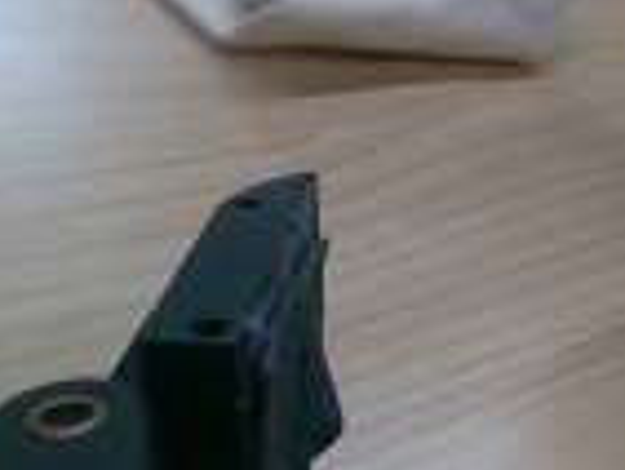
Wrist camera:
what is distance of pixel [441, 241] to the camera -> roughly 8.0 inches
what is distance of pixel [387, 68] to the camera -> roughly 9.5 inches
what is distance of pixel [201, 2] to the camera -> roughly 9.4 inches
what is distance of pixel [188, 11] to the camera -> roughly 9.2 inches
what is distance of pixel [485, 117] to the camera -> roughly 9.4 inches
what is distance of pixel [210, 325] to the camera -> roughly 3.0 inches
